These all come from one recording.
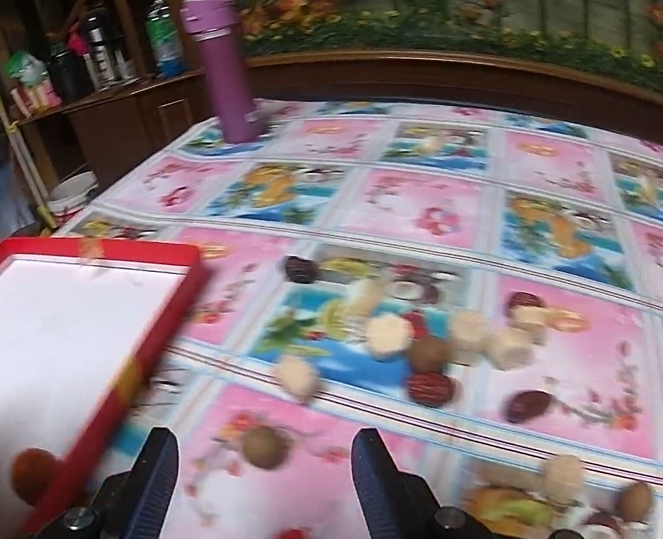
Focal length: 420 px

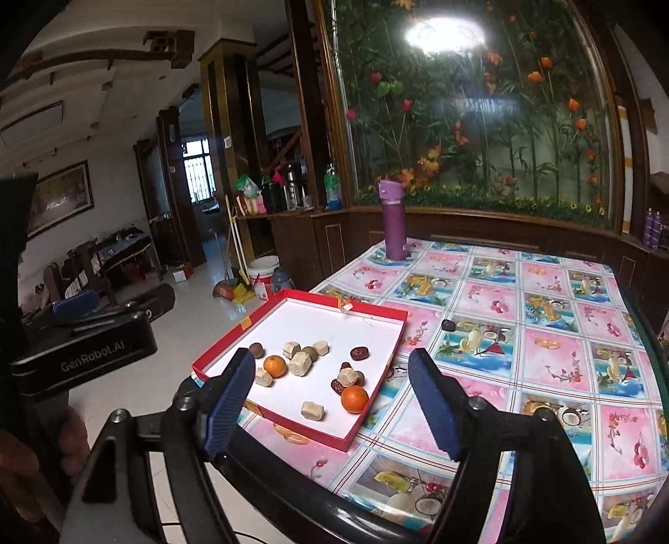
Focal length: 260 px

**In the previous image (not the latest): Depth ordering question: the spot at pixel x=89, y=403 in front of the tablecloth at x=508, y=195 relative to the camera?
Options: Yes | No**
Yes

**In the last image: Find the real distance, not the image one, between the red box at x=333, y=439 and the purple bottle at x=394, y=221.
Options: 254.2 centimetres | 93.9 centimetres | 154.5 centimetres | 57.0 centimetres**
57.0 centimetres

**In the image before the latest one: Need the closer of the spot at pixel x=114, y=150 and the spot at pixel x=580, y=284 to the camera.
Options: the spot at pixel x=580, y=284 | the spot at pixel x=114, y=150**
the spot at pixel x=580, y=284

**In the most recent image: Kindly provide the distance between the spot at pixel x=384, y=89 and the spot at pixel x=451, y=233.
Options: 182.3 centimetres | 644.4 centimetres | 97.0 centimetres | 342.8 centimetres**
97.0 centimetres

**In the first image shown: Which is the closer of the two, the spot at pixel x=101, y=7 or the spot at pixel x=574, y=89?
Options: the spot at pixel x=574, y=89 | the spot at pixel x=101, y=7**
the spot at pixel x=574, y=89

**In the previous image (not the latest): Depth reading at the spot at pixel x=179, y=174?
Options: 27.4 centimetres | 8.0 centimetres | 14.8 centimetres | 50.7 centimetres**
50.7 centimetres

